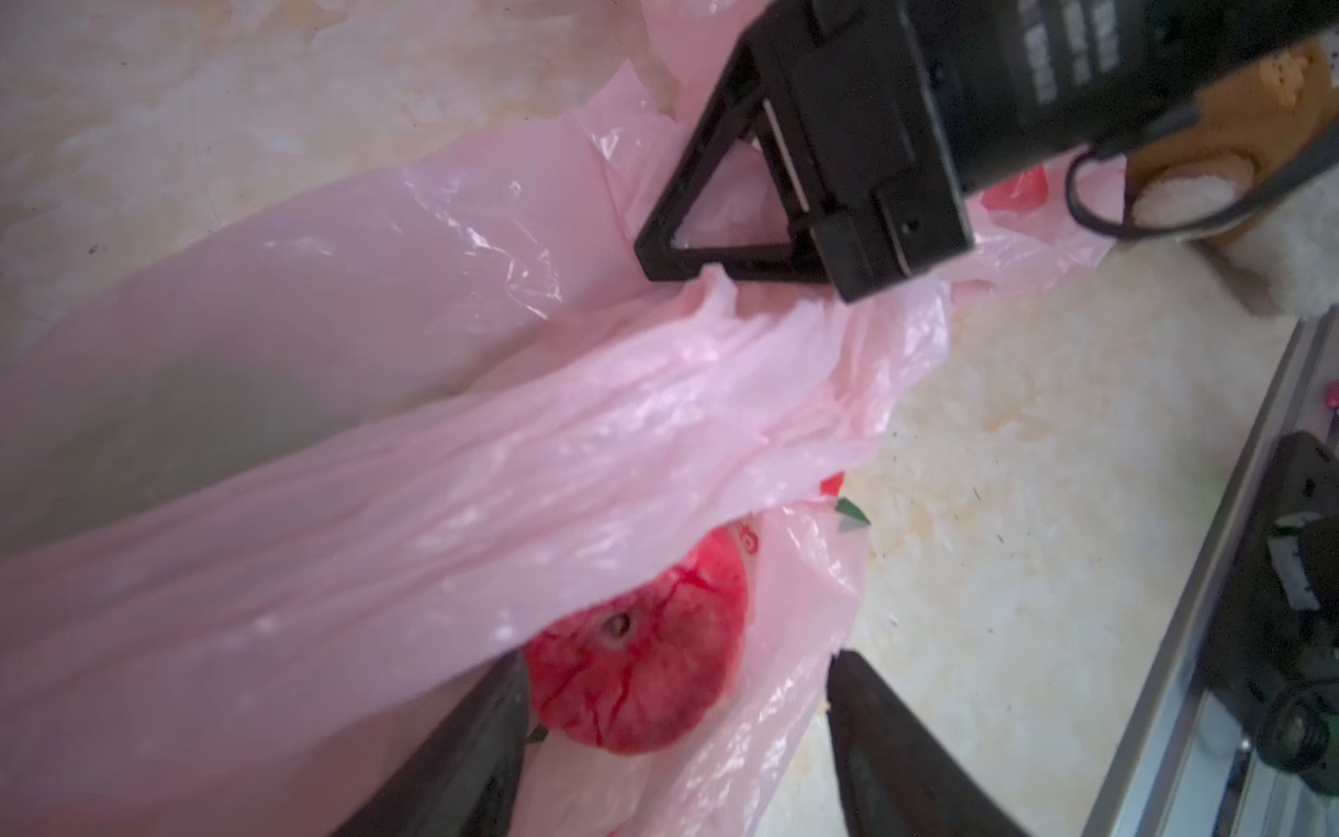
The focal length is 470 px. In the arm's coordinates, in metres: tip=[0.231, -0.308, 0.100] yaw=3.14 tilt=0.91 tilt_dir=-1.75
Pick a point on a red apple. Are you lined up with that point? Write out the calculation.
Red apple: at (637, 667)
Spot straight below the gripper: (645, 670)
Error right in the picture: about -0.002 m
Error up in the picture: about 0.001 m
Picture right, in the arm's axes = (cos(yaw), sin(yaw)) = (cos(3.14), sin(3.14)) = (-1.000, 0.002)
Picture up, in the arm's axes = (-sin(yaw), cos(yaw)) = (-0.002, -1.000)
Move = error right * picture right + error up * picture up = -0.002 * (-1.000, 0.002) + 0.001 * (-0.002, -1.000) = (0.002, -0.001) m
Target = tip + move = (0.231, -0.308) + (0.002, -0.001) = (0.233, -0.309) m
Distance to move = sqrt(0.002^2 + (-0.001)^2) = 0.002 m
Lined up (within 0.02 m)? 0.002 < 0.02, so yes
